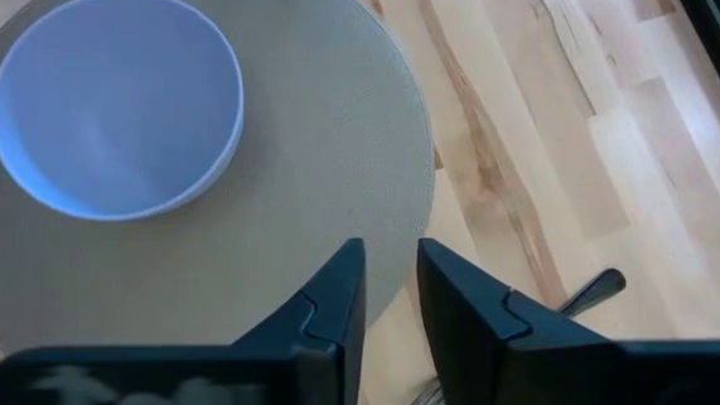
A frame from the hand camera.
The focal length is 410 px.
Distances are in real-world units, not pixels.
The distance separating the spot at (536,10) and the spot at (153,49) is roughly 12.7 inches.
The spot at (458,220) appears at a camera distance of 13.3 inches.
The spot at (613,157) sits 13.8 inches from the camera.
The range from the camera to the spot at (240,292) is 12.5 inches.
